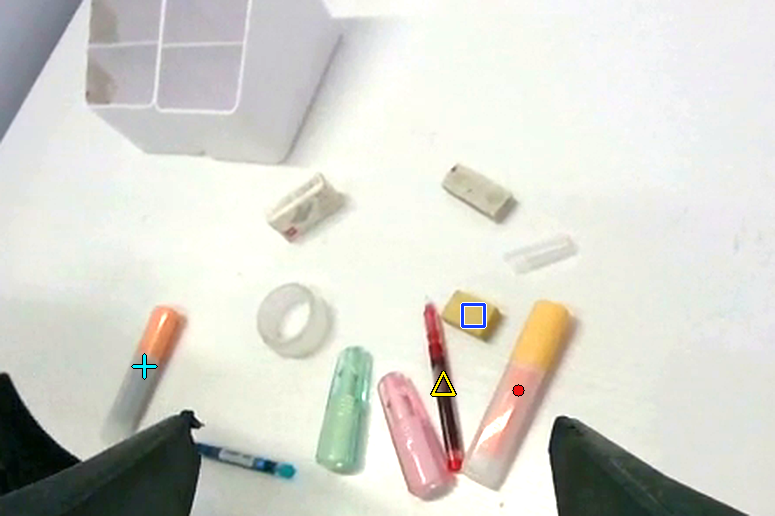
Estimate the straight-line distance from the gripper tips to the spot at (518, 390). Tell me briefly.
I'd put it at 26.8 cm.

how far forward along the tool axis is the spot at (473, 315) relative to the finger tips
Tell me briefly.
Roughly 21.7 cm ahead of the tips.

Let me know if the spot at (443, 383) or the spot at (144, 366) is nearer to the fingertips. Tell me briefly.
It's the spot at (443, 383).

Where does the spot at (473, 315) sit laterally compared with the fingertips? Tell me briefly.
Roughly 5.2 cm to the right for the spot at (473, 315).

